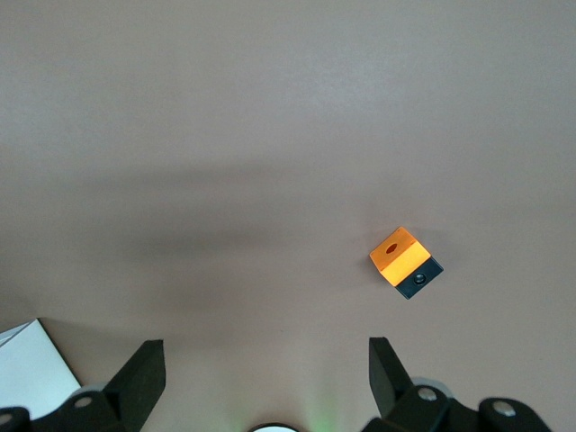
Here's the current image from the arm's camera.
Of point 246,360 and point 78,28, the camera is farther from point 246,360.
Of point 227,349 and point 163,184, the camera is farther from point 227,349.
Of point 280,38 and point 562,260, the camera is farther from point 562,260.
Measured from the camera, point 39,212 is 22.0 inches away.
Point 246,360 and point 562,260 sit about 22.8 inches from each other.
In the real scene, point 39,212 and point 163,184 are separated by 8.3 inches, point to point.
